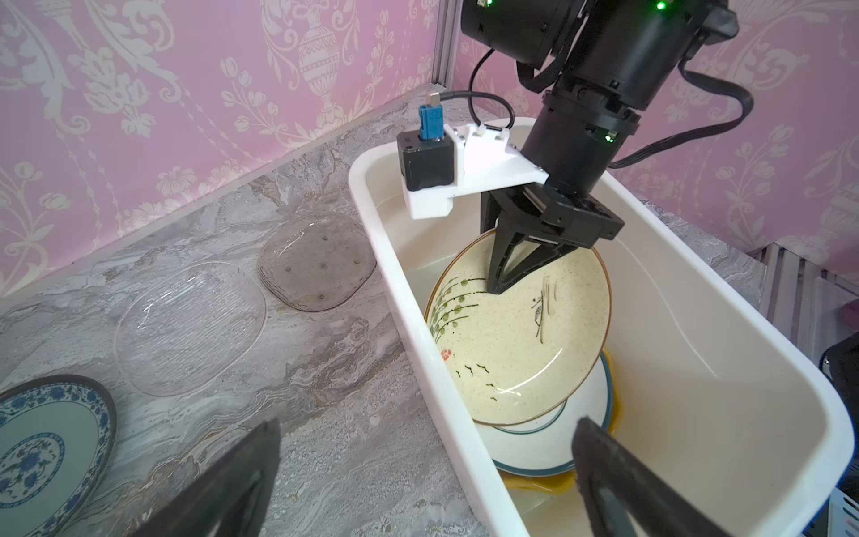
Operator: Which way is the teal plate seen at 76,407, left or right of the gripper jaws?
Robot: left
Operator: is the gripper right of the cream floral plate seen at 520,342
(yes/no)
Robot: no
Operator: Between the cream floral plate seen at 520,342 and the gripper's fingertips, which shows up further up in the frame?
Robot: the cream floral plate seen at 520,342
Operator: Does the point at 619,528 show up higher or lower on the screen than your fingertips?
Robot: lower
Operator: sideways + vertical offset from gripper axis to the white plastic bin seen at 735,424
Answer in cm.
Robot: 22.6 centimeters right and 10.9 centimeters down
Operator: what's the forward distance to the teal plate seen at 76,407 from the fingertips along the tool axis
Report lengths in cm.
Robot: 14.3 centimeters
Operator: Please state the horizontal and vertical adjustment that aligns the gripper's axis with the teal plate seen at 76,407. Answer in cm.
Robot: 34.7 centimeters left and 16.5 centimeters down
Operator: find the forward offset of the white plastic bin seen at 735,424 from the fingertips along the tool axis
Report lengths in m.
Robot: 0.084 meters
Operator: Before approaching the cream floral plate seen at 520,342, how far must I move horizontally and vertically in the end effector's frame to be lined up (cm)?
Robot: 8.5 centimeters right and 9.4 centimeters down
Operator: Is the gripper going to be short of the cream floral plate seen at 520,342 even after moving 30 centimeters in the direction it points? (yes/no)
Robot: no
